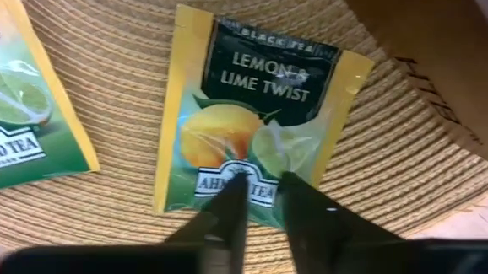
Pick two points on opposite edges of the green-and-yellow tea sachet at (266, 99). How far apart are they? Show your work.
Physical span ≈ 6.3 cm
Edges: (251, 219), (275, 33)
Span in the image = √((275 - 251)² + (219 - 33)²) = 188 px
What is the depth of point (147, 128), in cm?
8.6
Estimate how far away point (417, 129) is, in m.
0.093
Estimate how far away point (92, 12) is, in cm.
7.5
